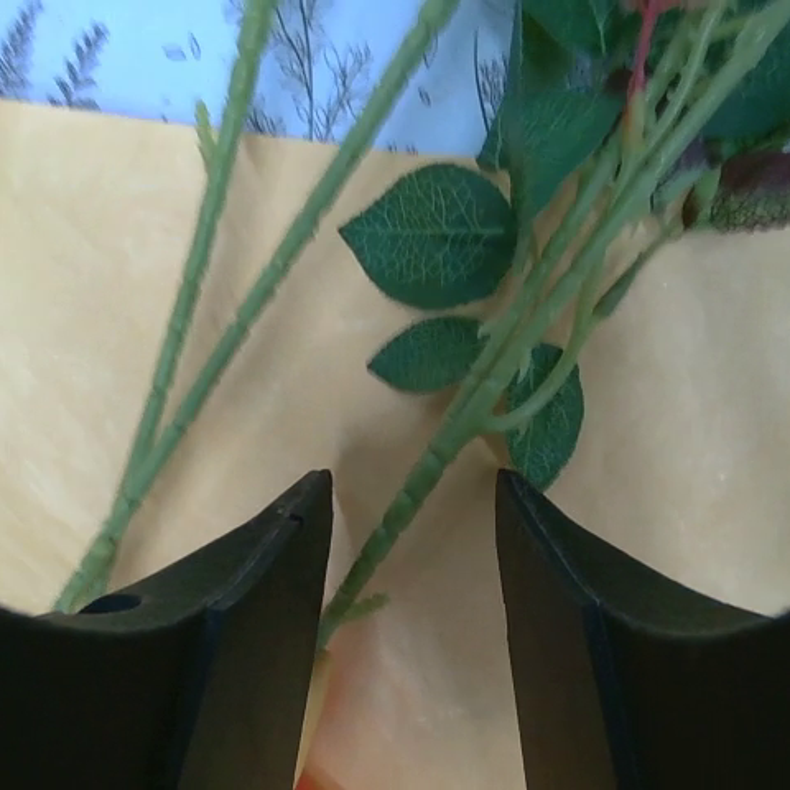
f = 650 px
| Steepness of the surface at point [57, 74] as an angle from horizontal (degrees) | 3 |
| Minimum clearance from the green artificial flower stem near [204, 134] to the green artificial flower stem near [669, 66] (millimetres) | 97 |
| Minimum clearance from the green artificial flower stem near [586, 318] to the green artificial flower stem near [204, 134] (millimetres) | 89 |
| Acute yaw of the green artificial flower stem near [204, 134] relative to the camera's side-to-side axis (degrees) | 72 |
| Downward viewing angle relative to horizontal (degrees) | 74 |
